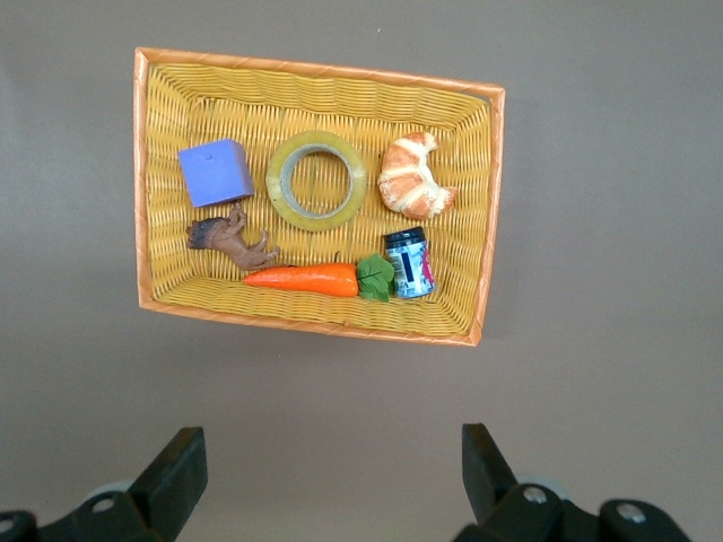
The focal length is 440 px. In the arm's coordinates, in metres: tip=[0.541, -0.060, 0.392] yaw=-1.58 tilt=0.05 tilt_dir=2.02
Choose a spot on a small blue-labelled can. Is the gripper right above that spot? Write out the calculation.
Small blue-labelled can: at (408, 254)
Going straight down, the gripper lands at: (365, 282)
Gap right in the image ≈ 0.050 m
Gap up in the image ≈ 0.034 m
Image right, in the arm's axes = (cos(yaw), sin(yaw)) = (cos(-1.58), sin(-1.58)) = (-0.009, -1.000)
Image up, in the arm's axes = (-sin(yaw), cos(yaw)) = (1.000, -0.009)
Move = gap right * image right + gap up * image up = 0.050 * (-0.009, -1.000) + 0.034 * (1.000, -0.009) = (0.034, -0.050) m
Target = tip + move = (0.541, -0.060) + (0.034, -0.050) = (0.575, -0.110) m
Distance to move = sqrt(0.034^2 + (-0.050)^2) = 0.060 m
Lined up (within 0.02 m)? 0.060 >= 0.02, so no
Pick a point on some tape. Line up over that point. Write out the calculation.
Tape: at (305, 143)
Going straight down, the gripper lands at: (365, 282)
Gap right in the image ≈ -0.065 m
Gap up in the image ≈ 0.158 m
Image right, in the arm's axes = (cos(yaw), sin(yaw)) = (cos(-1.58), sin(-1.58)) = (-0.009, -1.000)
Image up, in the arm's axes = (-sin(yaw), cos(yaw)) = (1.000, -0.009)
Move = gap right * image right + gap up * image up = -0.065 * (-0.009, -1.000) + 0.158 * (1.000, -0.009) = (0.159, 0.064) m
Target = tip + move = (0.541, -0.060) + (0.159, 0.064) = (0.700, 0.004) m
Distance to move = sqrt(0.159^2 + 0.064^2) = 0.171 m
Lined up to begin with (within 0.02 m)? 0.171 >= 0.02, so no
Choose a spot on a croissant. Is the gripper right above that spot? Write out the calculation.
Croissant: at (410, 191)
Going straight down, the gripper lands at: (365, 282)
Gap right in the image ≈ 0.051 m
Gap up in the image ≈ 0.104 m
Image right, in the arm's axes = (cos(yaw), sin(yaw)) = (cos(-1.58), sin(-1.58)) = (-0.009, -1.000)
Image up, in the arm's axes = (-sin(yaw), cos(yaw)) = (1.000, -0.009)
Move = gap right * image right + gap up * image up = 0.051 * (-0.009, -1.000) + 0.104 * (1.000, -0.009) = (0.104, -0.052) m
Target = tip + move = (0.541, -0.060) + (0.104, -0.052) = (0.645, -0.112) m
Distance to move = sqrt(0.104^2 + (-0.052)^2) = 0.116 m
Lined up (within 0.02 m)? 0.116 >= 0.02, so no
